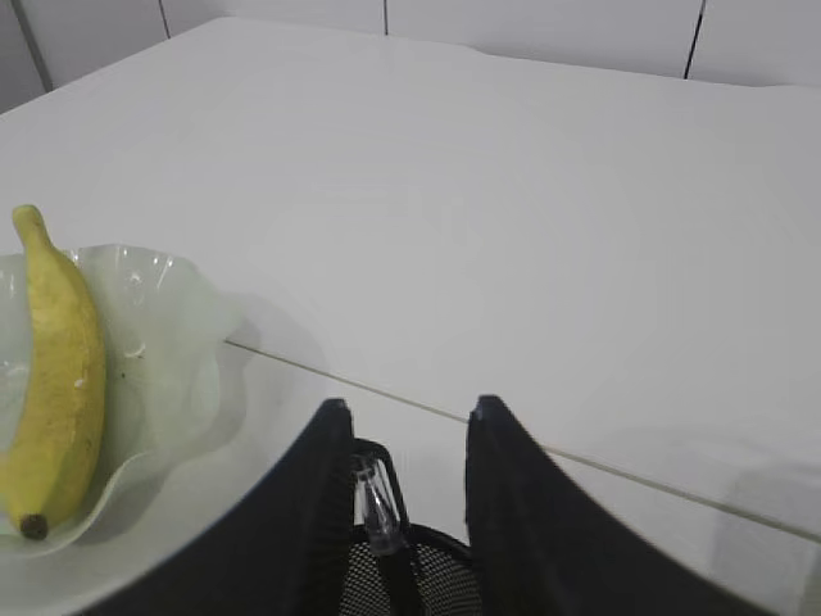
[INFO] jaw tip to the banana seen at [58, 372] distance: 30.5 cm
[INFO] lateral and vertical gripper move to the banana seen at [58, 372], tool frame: left: 19.1 cm, down: 11.8 cm
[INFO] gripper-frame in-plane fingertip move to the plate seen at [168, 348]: left: 14.4 cm, down: 12.6 cm
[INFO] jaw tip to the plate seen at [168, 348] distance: 31.2 cm
